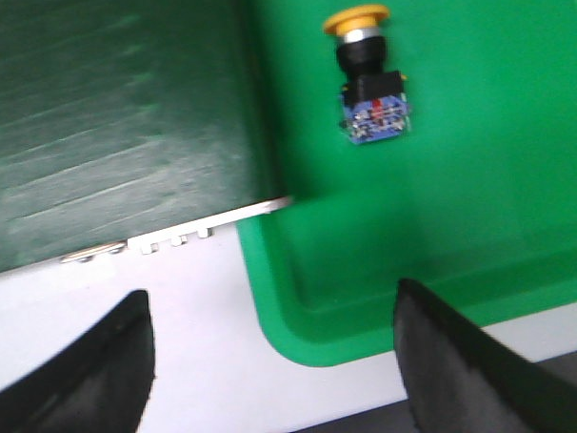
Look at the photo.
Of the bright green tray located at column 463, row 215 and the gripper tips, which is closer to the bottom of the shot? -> The gripper tips
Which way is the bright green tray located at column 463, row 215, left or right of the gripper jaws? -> Right
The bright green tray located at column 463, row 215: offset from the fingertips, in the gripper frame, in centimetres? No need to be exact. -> Right 12cm, down 4cm, forward 17cm
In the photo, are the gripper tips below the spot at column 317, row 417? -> No
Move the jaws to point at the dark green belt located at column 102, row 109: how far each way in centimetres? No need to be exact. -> Left 8cm, up 3cm
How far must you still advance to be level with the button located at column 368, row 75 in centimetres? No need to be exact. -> 18cm
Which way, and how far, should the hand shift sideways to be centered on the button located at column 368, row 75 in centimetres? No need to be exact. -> Right 6cm
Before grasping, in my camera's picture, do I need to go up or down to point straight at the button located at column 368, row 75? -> Up
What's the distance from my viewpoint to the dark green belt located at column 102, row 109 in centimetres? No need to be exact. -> 22cm
